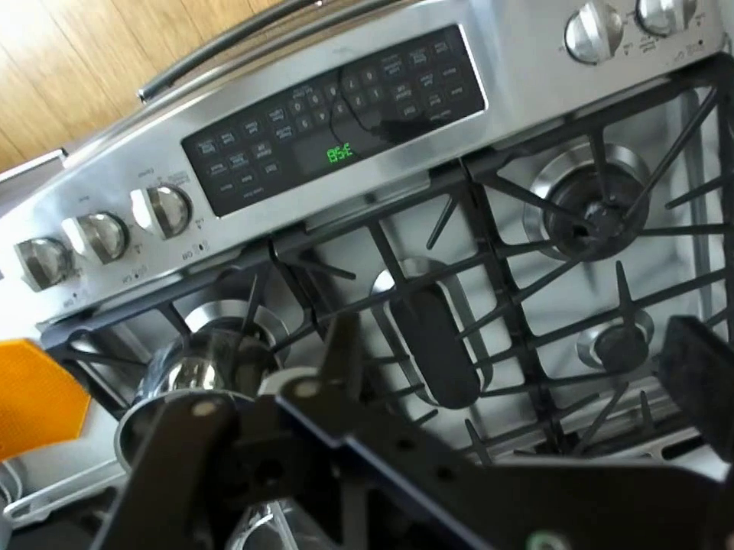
**Question:** Does the surface at 322,46 fall at a range of less than 0.9 meters from the camera?
**Answer:** Yes.

**Question:** Does the surface at 249,409 fall at a range of less than 0.06 meters from the camera?
**Answer:** No.

**Question:** Does the burner grates at 512,305 fall at a range of less than 2 meters from the camera?
**Answer:** Yes.

**Question:** Does the surface at 581,407 fall at a range of less than 2 meters from the camera?
**Answer:** Yes.

**Question:** Does the surface at 301,246 fall at a range of less than 0.37 meters from the camera?
**Answer:** No.

**Question:** Does the surface at 219,374 fall at a range of less than 0.4 meters from the camera?
**Answer:** No.

**Question:** Where along the depth axis is the surface at 286,496, counting from the camera (meters)?
**Answer:** 0.118

**Question:** Compute the depth of the surface at 141,377 in camera coordinates. [meters]
**Answer:** 0.669

